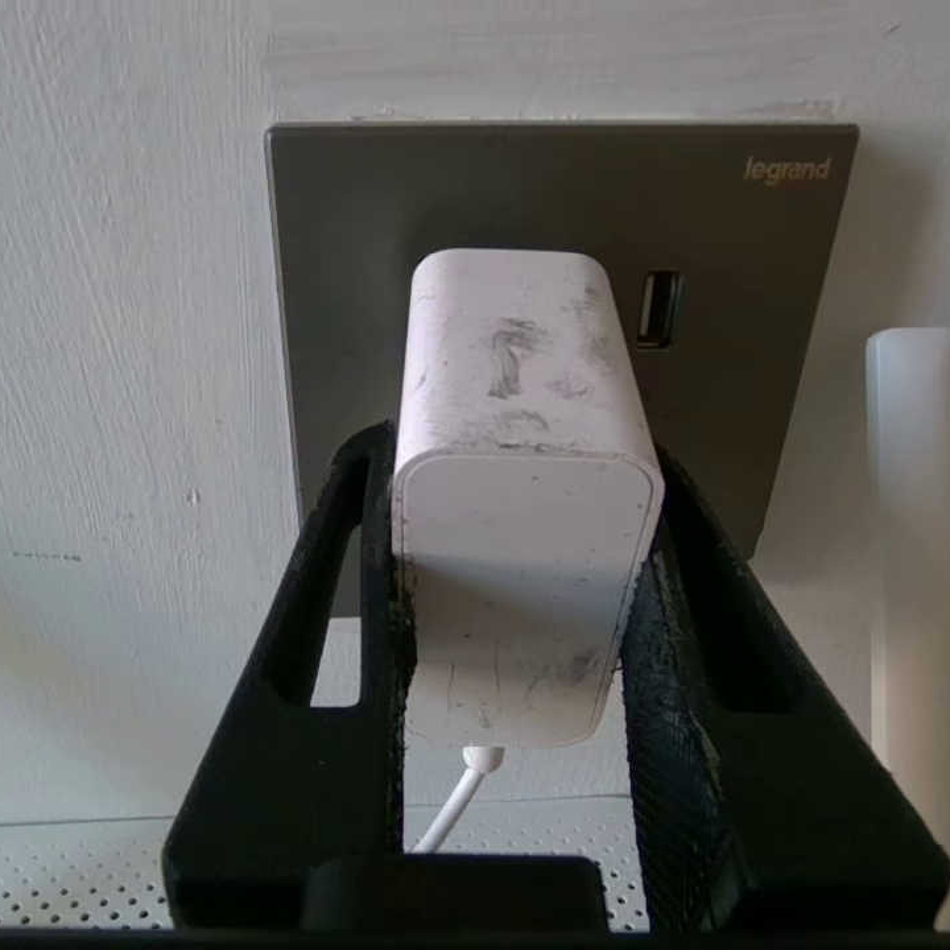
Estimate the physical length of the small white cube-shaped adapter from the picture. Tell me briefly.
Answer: I'd put the small white cube-shaped adapter at 70 millimetres.
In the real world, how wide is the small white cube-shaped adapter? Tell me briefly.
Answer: Looks like 30 millimetres.
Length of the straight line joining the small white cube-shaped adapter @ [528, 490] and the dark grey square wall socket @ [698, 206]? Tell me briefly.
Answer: About 61 millimetres.
